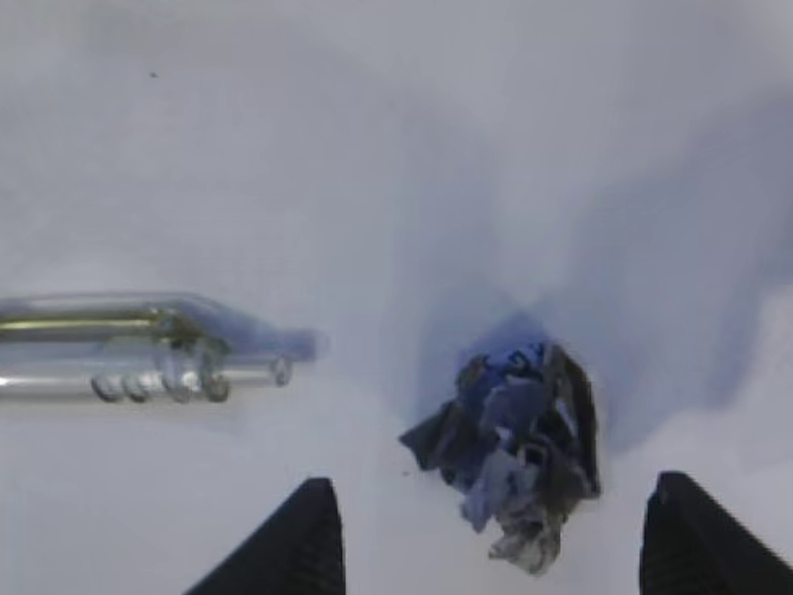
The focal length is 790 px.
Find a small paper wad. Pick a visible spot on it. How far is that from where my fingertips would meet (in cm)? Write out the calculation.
Where the fingertips would meet: at (486, 498), depth ≈ 12.1 cm
Small paper wad: at (511, 450), depth ≈ 12.0 cm
Ahead = object depth - fingertip depth = 12.0 - 12.1 = -0.1 cm
Right of the fingertips ≈ 0.4 cm
Down from the fingertips ≈ -0.7 cm
Total distance = sqrt(ahead^2 + right^2 + down^2) = sqrt((-0.1)^2 + 0.4^2 + (-0.7)^2) = 0.8 cm
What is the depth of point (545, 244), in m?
0.128
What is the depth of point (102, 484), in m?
0.150
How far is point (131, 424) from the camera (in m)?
0.144
